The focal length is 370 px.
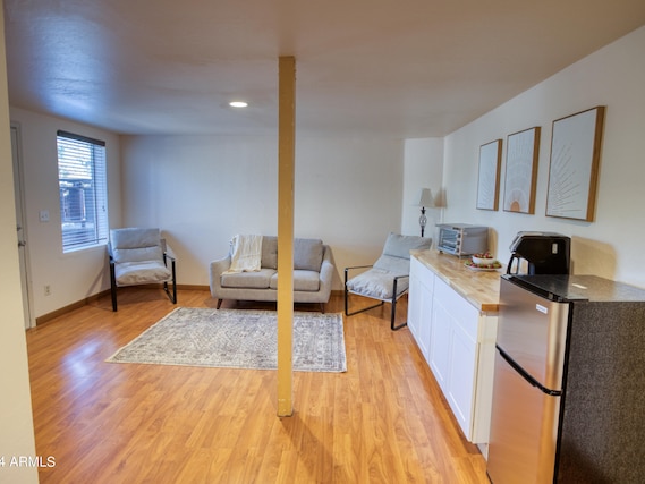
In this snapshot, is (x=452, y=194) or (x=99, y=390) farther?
(x=452, y=194)

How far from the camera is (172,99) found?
10.2 feet

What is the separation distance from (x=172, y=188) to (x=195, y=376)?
10.4 ft

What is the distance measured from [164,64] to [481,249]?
2754 millimetres

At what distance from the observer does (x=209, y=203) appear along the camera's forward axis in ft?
17.3

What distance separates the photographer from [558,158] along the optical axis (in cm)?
211

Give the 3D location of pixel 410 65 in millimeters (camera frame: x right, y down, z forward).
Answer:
(519, -1033, 2149)

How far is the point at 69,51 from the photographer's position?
210 centimetres

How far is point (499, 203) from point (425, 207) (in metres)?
1.92

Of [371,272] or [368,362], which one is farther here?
[371,272]

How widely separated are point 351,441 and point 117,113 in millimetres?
3680

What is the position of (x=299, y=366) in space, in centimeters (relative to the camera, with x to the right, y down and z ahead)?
(-18, 103, 307)

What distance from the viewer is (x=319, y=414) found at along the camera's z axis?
7.97 ft

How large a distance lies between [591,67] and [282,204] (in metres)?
1.83

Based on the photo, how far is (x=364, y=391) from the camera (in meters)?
2.70

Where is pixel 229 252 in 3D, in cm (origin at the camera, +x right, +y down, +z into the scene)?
(-121, 13, 491)

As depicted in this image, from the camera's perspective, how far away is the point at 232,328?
3.90 m

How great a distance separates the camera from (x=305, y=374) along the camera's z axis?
2949mm

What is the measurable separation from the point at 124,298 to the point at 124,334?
140 cm

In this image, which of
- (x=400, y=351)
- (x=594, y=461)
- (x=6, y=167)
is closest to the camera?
(x=6, y=167)

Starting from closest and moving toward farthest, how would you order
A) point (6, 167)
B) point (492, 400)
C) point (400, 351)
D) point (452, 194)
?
point (6, 167)
point (492, 400)
point (400, 351)
point (452, 194)

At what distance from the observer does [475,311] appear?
193 cm

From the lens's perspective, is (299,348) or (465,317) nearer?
(465,317)
